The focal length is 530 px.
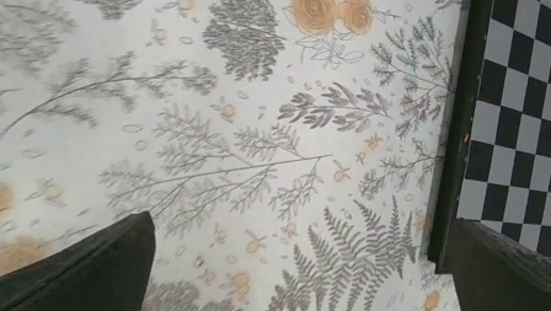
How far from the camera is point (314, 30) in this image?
382 mm

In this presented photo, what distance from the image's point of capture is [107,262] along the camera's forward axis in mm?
117

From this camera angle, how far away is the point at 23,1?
0.926ft

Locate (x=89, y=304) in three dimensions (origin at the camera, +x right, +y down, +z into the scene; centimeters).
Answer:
(-3.7, 3.0, 10.7)

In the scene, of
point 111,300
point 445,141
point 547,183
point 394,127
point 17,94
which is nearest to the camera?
point 111,300

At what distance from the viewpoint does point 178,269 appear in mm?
344

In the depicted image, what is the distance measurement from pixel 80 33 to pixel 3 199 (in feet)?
0.322

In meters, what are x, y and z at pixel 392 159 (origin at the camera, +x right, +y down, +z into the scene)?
(0.099, 0.003, 0.438)

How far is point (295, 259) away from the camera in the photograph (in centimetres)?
39.5

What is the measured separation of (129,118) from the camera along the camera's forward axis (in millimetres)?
318

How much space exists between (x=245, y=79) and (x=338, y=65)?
8.1 centimetres

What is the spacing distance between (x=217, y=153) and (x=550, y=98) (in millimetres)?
364

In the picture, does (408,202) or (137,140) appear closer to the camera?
(137,140)

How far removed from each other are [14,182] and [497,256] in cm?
25.7

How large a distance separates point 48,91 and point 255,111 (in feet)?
0.424

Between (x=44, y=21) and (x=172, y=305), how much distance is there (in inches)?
7.32

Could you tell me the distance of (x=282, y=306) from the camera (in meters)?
0.393

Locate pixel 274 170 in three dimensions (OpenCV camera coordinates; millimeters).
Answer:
(0, 11, 376)

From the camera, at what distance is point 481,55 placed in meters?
0.455

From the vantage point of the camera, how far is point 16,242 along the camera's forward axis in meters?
0.292

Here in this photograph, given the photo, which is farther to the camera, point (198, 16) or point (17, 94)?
point (198, 16)

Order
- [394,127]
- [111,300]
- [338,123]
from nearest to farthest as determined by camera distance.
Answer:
[111,300], [338,123], [394,127]

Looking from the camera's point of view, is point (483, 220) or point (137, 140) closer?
point (137, 140)
